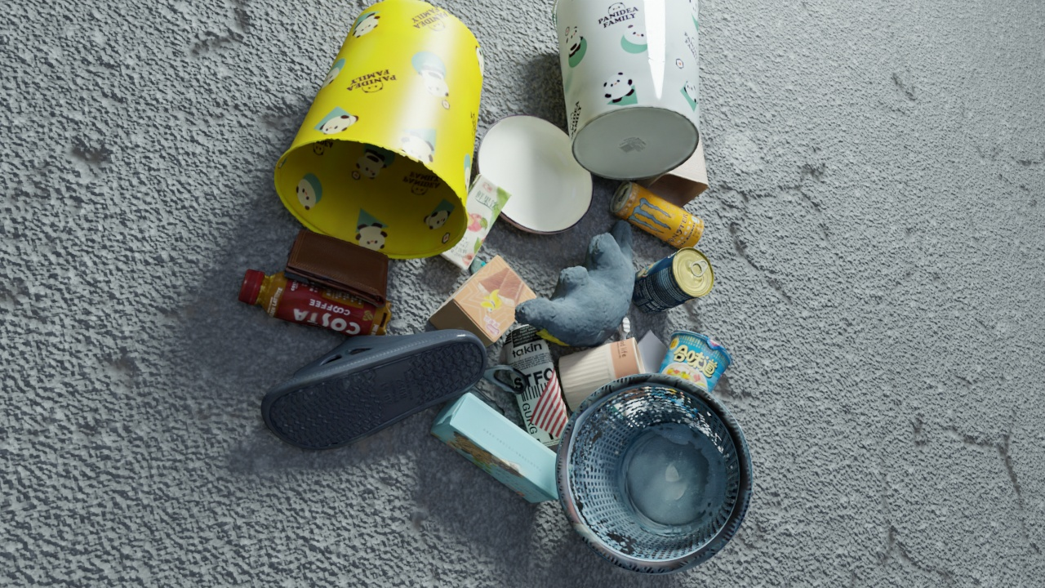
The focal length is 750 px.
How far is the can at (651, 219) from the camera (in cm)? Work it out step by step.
Endpoints: (614, 193), (700, 238)
True size ≈ 15.3 cm
Apparent size = sqrt((700 - 614)^2 + (238 - 193)^2) = 97 px
Distance = focal length * true size / apparent size = 750 * 15.3 / 97 = 118.3 cm
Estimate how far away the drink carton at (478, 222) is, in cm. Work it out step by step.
Endpoints: (496, 184), (450, 262)
True size ≈ 12.2 cm
Apparent size = sqrt((496 - 450)^2 + (262 - 184)^2) = 91 px
Distance = focal length * true size / apparent size = 750 * 12.2 / 91 = 100.5 cm
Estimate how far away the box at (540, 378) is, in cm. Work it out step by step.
Endpoints: (520, 326), (554, 449)
True size ≈ 17.3 cm
Apparent size = sqrt((554 - 520)^2 + (449 - 326)^2) = 128 px
Distance = focal length * true size / apparent size = 750 * 17.3 / 128 = 101.4 cm
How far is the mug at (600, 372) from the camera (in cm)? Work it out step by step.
Endpoints: (561, 385), (643, 362)
True size ≈ 11.7 cm
Apparent size = sqrt((643 - 561)^2 + (385 - 362)^2) = 85 px
Distance = focal length * true size / apparent size = 750 * 11.7 / 85 = 103.2 cm
